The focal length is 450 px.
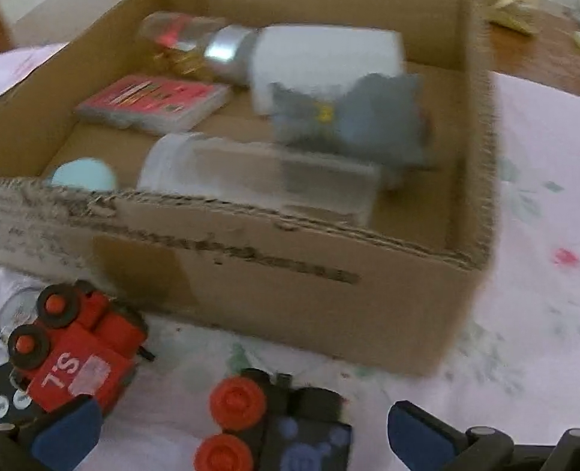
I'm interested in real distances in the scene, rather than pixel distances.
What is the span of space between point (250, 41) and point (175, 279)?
17.1cm

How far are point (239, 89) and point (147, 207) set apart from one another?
0.586 feet

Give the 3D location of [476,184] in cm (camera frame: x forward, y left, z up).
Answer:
(14.5, -6.5, 1.9)

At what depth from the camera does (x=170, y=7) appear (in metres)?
0.33

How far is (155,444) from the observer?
157mm

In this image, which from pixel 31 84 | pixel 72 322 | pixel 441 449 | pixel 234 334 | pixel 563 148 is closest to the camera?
pixel 441 449

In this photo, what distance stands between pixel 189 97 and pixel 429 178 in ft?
0.48

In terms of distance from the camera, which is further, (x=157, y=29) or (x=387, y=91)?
(x=157, y=29)

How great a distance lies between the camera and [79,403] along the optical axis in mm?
106

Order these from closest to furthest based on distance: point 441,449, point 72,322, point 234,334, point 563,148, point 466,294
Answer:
point 441,449 → point 466,294 → point 72,322 → point 234,334 → point 563,148

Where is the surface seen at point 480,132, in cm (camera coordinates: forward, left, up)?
(16.3, -7.5, 4.3)

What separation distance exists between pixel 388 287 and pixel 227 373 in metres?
0.09

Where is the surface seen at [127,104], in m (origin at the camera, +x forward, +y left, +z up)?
(0.255, 0.098, 0.084)

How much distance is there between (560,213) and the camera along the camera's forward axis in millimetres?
225

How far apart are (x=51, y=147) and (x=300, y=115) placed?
0.17 meters

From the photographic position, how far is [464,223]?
0.16 metres

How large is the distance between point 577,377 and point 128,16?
0.36 meters

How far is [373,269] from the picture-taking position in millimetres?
122

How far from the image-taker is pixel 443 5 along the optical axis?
270 millimetres

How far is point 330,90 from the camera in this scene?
23.5cm

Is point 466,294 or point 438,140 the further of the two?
point 438,140

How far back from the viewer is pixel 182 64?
0.28m

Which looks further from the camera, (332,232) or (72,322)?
(72,322)
